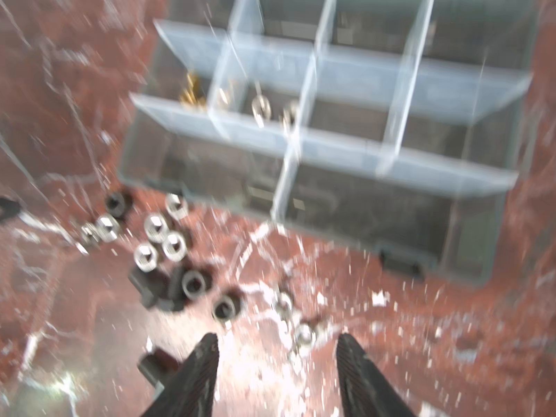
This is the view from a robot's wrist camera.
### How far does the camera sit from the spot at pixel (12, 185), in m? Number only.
0.281

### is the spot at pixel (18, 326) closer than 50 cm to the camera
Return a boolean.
true

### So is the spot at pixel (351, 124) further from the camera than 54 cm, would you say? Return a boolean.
false

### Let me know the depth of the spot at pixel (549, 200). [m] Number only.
0.199

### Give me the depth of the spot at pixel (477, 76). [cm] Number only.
16.4

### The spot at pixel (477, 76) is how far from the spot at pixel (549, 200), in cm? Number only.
12.4

